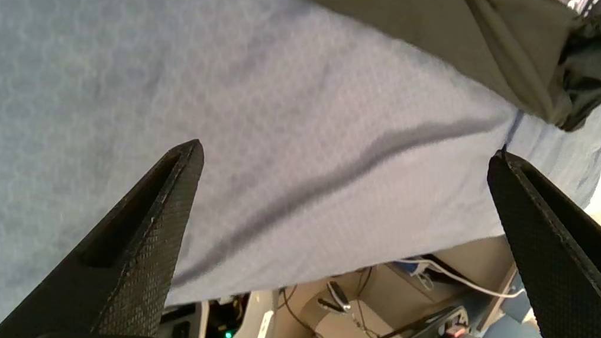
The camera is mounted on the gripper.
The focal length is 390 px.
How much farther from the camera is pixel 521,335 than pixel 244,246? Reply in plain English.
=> I'd say 1.064 m.
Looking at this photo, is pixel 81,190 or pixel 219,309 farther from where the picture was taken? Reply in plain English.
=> The farther one is pixel 219,309.
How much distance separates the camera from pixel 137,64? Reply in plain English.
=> Looks like 0.153 m.
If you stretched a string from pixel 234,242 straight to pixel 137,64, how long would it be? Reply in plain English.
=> About 0.126 m.
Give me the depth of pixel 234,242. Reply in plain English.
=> I'd estimate 0.242 m.
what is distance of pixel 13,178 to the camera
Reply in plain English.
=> 0.148 m or so.
